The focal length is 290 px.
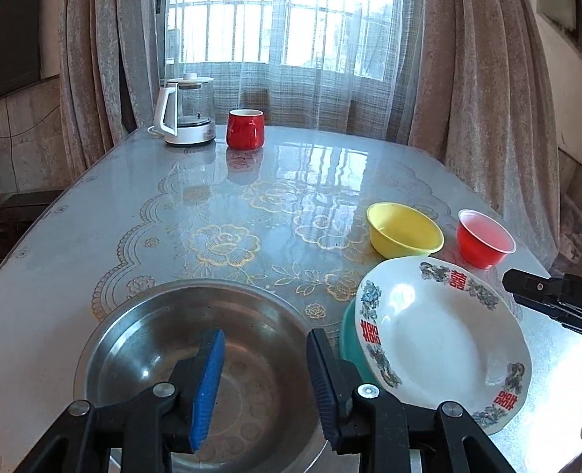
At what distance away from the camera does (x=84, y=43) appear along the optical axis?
70.6 centimetres

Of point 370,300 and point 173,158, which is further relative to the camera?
point 173,158

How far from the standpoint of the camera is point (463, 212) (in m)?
0.417

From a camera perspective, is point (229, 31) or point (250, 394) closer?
point (250, 394)

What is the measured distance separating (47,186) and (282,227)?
59.85 inches

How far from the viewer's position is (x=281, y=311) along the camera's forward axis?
21.2cm

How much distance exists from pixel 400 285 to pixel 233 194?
30.2 cm

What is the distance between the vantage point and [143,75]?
33.21 inches

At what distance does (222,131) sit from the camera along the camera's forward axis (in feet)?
2.528

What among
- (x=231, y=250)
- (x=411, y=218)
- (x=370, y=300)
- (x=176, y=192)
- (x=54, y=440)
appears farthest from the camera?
(x=176, y=192)

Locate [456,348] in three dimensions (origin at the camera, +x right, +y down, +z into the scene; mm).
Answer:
(166, 105, 234)

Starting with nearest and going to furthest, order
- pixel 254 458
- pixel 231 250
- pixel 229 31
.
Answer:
pixel 254 458 → pixel 231 250 → pixel 229 31

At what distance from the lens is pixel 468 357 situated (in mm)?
225

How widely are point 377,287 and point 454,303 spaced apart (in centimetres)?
10.3

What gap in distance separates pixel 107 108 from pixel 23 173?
828 mm

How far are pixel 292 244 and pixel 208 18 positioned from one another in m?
1.107

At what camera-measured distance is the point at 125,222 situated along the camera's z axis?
368mm

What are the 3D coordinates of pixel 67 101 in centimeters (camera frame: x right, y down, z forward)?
(-90.9, -59.8, 83.5)

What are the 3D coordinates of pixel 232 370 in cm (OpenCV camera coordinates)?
(-4.7, 11.0, 21.5)

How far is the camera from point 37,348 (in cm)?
18.3

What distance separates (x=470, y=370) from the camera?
0.213 m

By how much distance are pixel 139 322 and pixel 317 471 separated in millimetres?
178
